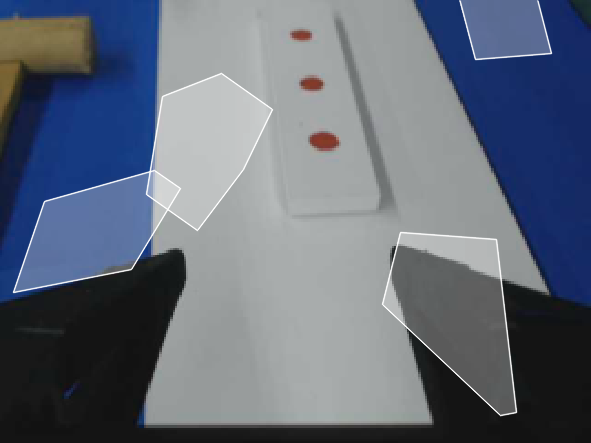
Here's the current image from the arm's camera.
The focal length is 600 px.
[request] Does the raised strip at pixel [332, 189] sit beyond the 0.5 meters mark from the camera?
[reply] no
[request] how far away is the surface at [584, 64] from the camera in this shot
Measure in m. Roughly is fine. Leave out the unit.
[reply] 0.50
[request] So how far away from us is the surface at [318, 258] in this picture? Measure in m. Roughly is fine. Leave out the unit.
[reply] 0.35
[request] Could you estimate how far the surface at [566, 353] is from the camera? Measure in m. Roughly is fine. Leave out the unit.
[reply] 0.08
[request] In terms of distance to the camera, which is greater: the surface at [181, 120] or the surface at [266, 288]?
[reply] surface at [181, 120]
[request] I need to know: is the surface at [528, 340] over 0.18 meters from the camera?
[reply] no
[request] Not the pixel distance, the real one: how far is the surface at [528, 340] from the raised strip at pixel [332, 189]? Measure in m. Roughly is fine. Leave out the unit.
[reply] 0.28
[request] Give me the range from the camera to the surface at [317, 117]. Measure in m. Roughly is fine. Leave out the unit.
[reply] 0.40
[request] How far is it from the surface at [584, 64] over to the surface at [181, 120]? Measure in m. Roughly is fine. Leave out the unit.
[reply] 0.33
